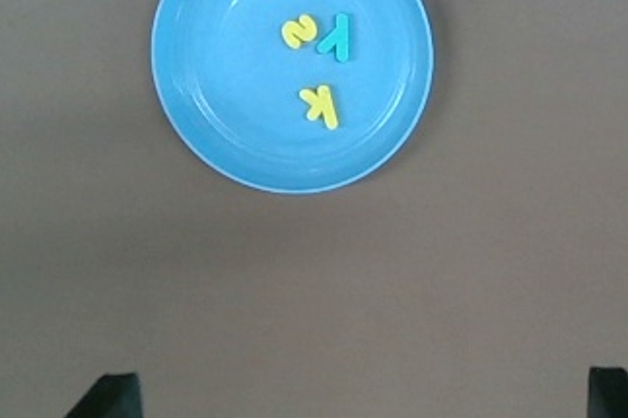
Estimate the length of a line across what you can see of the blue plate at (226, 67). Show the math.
Physical size ≈ 19.7 cm
Opposite edges: (152, 54), (432, 54)
Size in pixels = 432 - 152 = 280 px
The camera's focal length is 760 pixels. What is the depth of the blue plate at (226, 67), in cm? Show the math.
Distance = focal length * physical size / size in pixels = 760 * 19.7 / 280 = 53.5 cm
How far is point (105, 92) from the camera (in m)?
0.56
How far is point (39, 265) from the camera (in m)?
0.58
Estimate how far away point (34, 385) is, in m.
0.60
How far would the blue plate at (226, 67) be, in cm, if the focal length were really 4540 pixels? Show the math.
Distance = focal length * physical size / size in pixels = 4540 * 19.7 / 280 = 319.4 cm
